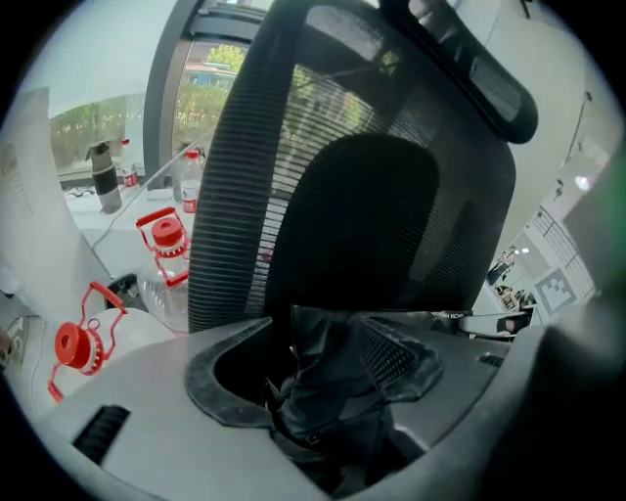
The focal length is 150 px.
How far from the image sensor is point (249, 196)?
3.38 inches

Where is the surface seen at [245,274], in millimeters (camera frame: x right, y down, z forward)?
(-40, 15, 81)

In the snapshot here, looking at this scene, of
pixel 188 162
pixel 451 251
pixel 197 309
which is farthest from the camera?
pixel 188 162

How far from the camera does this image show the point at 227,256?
7.6 cm

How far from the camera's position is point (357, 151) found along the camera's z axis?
91mm

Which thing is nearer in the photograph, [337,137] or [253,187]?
[253,187]

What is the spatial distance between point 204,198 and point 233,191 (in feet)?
0.063

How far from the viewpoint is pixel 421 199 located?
0.376 ft

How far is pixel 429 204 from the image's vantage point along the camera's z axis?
119mm

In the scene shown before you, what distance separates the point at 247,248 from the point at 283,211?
0.028 metres

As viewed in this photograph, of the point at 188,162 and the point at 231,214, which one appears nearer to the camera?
the point at 231,214

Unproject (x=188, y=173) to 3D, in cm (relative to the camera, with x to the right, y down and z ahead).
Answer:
(-35.8, -21.6, 31.7)

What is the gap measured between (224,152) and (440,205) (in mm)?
191

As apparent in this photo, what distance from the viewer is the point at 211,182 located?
7.7 cm

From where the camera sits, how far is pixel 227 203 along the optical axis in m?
0.085

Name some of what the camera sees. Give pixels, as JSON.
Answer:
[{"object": "black bag", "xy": [333, 383]}]

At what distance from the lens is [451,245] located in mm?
144
